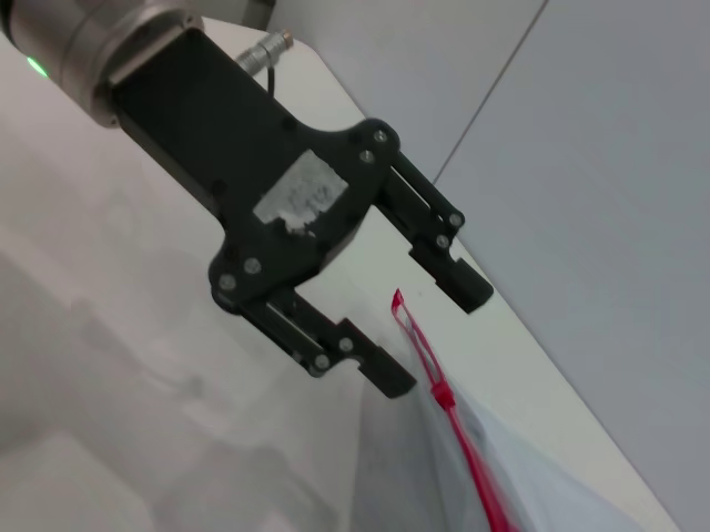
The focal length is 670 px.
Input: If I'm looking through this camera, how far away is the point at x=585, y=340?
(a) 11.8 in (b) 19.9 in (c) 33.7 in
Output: b
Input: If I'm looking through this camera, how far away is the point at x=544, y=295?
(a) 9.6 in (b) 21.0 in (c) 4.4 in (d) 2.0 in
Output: b
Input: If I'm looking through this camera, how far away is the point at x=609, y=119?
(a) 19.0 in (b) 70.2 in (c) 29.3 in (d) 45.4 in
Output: a
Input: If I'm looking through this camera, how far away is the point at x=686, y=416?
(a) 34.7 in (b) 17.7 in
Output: b
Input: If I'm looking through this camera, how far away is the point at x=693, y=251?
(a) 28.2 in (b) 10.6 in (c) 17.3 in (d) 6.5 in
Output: c
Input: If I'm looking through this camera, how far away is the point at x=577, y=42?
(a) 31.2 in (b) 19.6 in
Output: b
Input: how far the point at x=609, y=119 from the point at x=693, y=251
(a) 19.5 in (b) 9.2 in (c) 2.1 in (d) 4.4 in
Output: d
